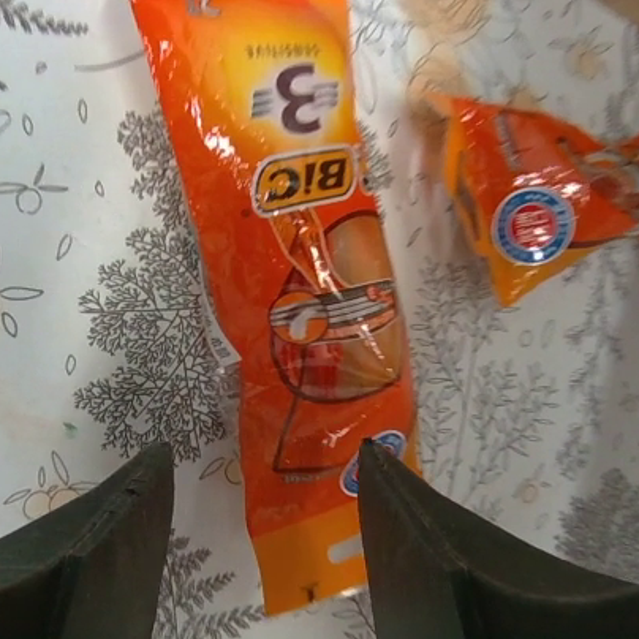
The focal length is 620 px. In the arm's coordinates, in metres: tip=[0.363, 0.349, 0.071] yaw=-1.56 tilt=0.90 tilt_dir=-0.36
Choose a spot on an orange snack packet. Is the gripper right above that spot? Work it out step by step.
Orange snack packet: pixel (250, 68)
Spot straight below the gripper: (203, 431)
Gap right in the picture ≈ 0.003 m
Gap up in the picture ≈ 0.098 m
Picture right, in the arm's axes = (cos(yaw), sin(yaw)) = (cos(-1.56), sin(-1.56)) = (0.011, -1.000)
Picture up, in the arm's axes = (-sin(yaw), cos(yaw)) = (1.000, 0.011)
Move = gap right × picture right + gap up × picture up = 0.003 × (0.011, -1.000) + 0.098 × (1.000, 0.011) = (0.098, -0.002) m
New position = tip + move = (0.363, 0.349) + (0.098, -0.002) = (0.461, 0.347) m
Distance to move = √(0.098² + (-0.002)²) = 0.098 m
Lined up (within 0.02 m)? 0.098 ≥ 0.02, so no
